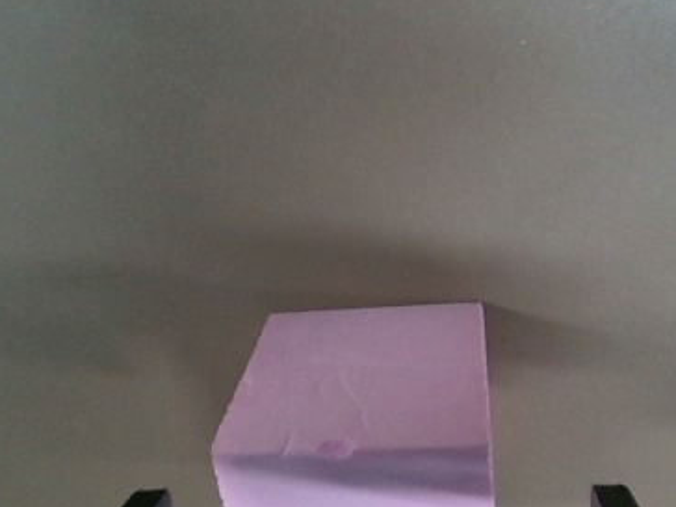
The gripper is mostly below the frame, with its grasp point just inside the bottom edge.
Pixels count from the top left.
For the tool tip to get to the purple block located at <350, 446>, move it 0.6 cm left, 1.8 cm up and 1.3 cm back.
